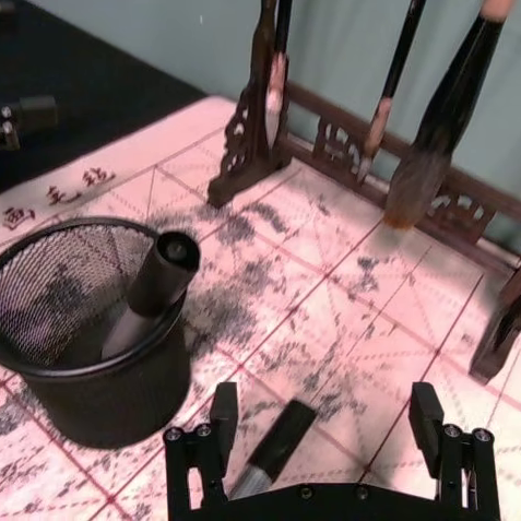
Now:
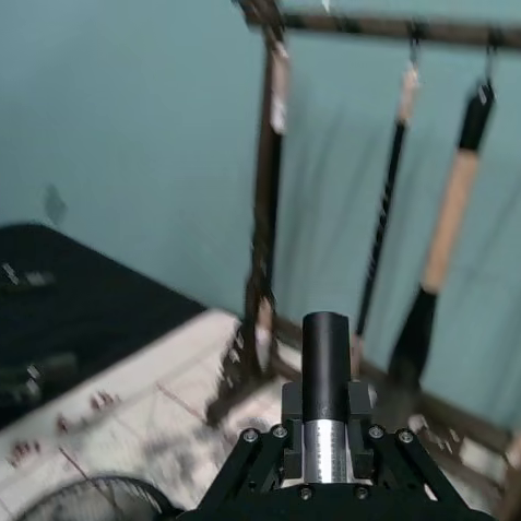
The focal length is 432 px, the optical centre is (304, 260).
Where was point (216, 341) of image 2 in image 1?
[219, 128]
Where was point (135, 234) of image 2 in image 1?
[119, 7]
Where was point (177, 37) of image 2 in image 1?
out of view
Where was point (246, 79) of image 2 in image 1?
out of view
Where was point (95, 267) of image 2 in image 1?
[75, 45]
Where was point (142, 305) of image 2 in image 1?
[133, 88]
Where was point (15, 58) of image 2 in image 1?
out of view
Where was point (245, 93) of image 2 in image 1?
out of view
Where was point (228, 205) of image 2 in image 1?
out of view
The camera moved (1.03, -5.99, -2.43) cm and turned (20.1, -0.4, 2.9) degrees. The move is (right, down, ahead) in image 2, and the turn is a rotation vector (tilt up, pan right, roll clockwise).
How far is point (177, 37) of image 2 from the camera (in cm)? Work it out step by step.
In image 1: out of view, so can't triangulate
Estimated depth: about 44.9 cm
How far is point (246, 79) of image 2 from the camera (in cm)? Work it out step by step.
In image 1: out of view, so can't triangulate
Estimated depth: about 42.6 cm
